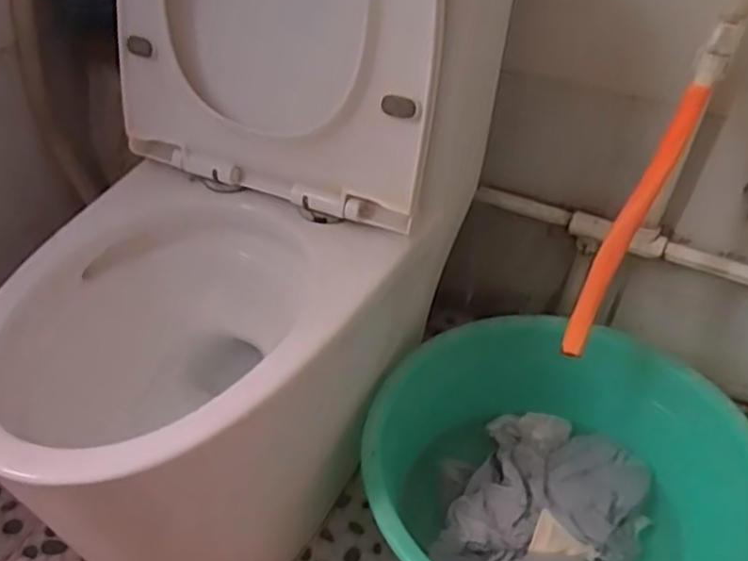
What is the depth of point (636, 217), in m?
0.773
